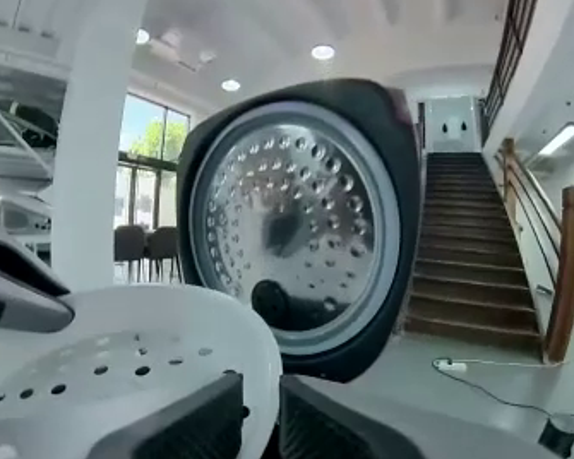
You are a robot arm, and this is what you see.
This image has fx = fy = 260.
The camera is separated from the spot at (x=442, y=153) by 494.5 cm.
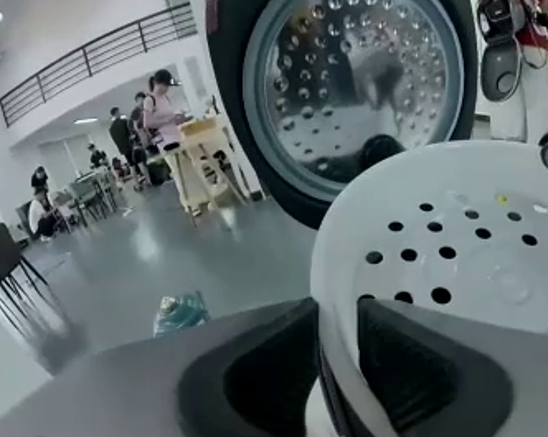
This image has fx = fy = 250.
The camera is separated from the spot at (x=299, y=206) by 24.0 cm.
